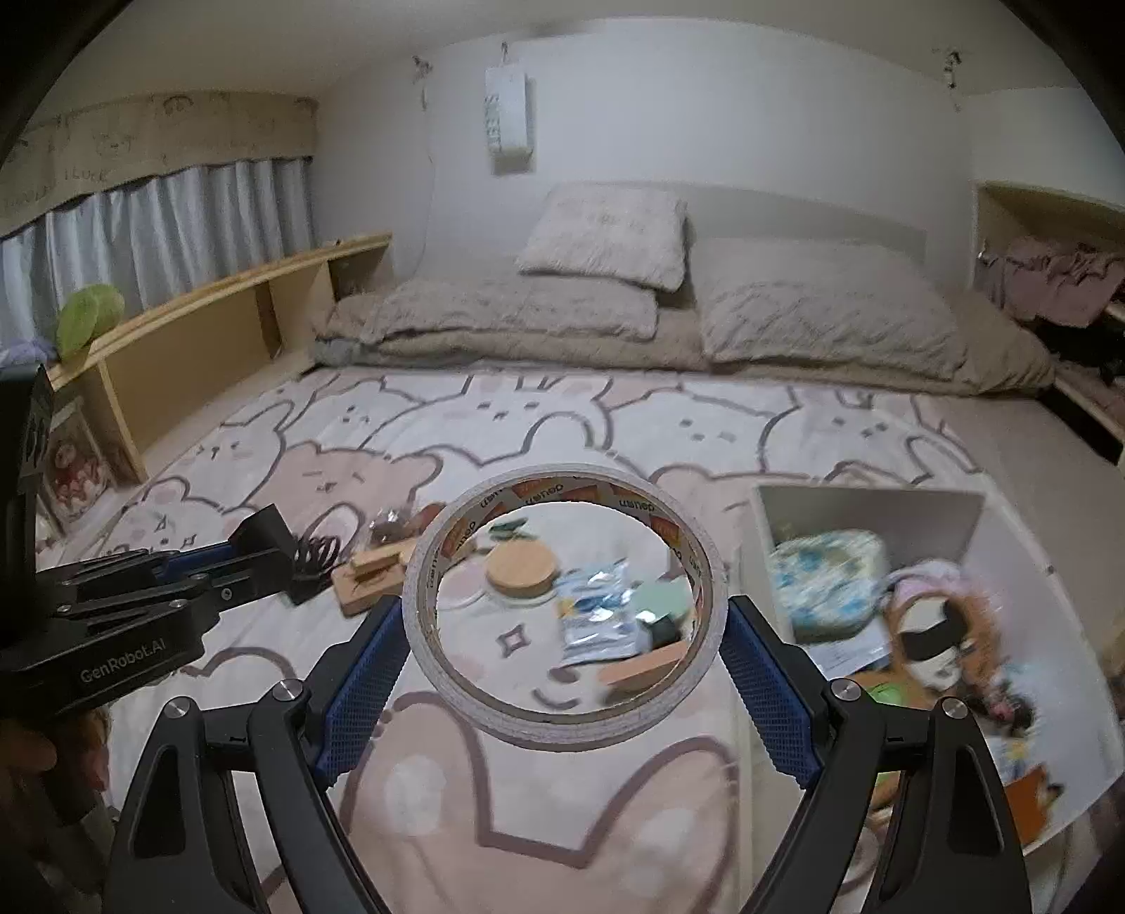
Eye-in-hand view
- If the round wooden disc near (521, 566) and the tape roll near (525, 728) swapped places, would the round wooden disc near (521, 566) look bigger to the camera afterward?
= yes
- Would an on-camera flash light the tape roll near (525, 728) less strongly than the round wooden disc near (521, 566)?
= no
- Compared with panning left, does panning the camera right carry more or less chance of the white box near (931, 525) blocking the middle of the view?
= more
